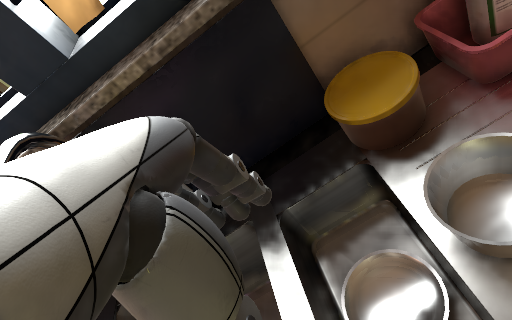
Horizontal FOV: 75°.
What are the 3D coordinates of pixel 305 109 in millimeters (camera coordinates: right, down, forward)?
(83, -85, 562)

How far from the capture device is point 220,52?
0.47 meters

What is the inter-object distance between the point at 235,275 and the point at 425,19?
20.44 inches

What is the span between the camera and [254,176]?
20.3cm

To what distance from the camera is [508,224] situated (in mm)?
337

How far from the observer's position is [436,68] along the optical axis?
0.51 metres

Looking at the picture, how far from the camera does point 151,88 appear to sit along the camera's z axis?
476 millimetres

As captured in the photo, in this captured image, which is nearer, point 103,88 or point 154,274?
point 154,274

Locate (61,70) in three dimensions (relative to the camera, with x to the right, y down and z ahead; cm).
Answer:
(-27.6, -12.7, 47.3)

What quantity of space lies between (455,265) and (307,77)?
324 mm

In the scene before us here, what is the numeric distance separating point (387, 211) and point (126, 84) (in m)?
0.44

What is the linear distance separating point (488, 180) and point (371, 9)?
282 millimetres

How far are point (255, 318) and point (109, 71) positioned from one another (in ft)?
1.51

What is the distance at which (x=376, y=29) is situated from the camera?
507 millimetres

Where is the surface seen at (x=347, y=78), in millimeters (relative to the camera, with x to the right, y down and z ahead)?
(134, -120, 490)

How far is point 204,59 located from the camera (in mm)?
468

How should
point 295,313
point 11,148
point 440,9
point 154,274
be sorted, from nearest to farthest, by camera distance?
point 154,274
point 11,148
point 295,313
point 440,9

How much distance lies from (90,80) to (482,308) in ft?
1.83

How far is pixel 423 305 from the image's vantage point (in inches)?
16.76

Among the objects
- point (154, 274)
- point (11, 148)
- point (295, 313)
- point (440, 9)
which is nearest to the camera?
point (154, 274)

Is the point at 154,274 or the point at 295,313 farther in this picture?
the point at 295,313

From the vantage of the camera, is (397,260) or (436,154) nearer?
(436,154)

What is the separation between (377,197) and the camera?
0.55 m
